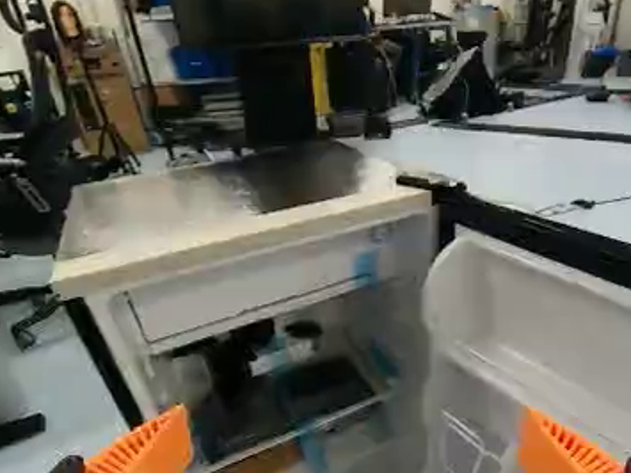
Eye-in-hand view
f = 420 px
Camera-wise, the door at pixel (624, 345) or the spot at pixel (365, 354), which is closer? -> the door at pixel (624, 345)
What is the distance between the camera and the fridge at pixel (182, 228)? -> approximately 51.4 cm
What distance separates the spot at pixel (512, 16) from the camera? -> approximately 768.4 cm
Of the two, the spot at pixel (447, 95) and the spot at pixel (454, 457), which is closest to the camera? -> the spot at pixel (454, 457)
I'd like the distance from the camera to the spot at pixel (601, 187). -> approximately 292.9 cm
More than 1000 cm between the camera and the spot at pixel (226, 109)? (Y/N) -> N
